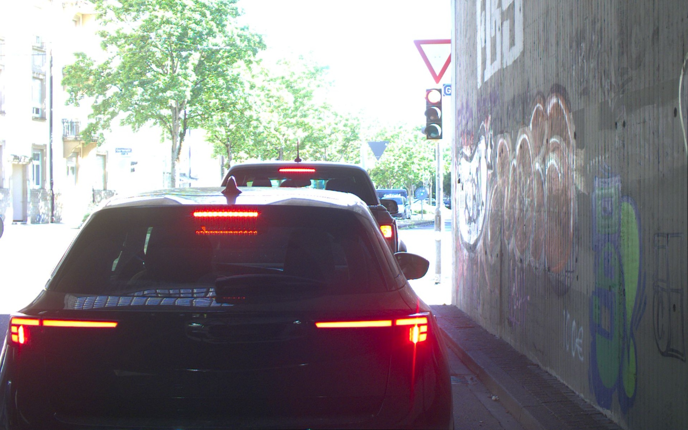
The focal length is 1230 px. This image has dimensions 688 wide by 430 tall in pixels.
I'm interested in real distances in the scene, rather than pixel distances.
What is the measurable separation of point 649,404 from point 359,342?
3.20 metres

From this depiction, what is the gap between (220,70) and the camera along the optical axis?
5709 centimetres

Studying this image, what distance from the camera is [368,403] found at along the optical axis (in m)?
4.34

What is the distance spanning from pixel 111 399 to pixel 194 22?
2150 inches

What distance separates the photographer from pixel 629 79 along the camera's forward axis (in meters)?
7.37

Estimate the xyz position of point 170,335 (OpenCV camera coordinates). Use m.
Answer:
(-0.60, 0.43, 4.29)

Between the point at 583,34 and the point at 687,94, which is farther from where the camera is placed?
the point at 583,34

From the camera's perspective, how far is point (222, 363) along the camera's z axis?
4.24m

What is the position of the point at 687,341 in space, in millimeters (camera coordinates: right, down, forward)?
(1763, 665, 6268)

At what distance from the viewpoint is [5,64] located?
54.8m

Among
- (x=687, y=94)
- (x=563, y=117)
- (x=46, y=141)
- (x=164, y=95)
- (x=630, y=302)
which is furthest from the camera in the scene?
(x=46, y=141)

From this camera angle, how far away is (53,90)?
197ft

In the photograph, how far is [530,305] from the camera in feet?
35.7

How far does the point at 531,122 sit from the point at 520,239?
3.98ft

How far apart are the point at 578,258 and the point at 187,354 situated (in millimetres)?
5052

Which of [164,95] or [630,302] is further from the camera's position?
[164,95]

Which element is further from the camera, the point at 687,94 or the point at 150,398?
the point at 687,94

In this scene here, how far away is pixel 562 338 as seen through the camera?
372 inches

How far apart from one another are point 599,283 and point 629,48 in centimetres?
160

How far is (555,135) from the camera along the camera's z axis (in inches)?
379

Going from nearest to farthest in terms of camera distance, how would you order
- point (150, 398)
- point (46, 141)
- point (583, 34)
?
point (150, 398), point (583, 34), point (46, 141)

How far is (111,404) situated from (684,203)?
3357 millimetres

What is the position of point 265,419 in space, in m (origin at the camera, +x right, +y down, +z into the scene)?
(-0.26, 0.72, 4.27)
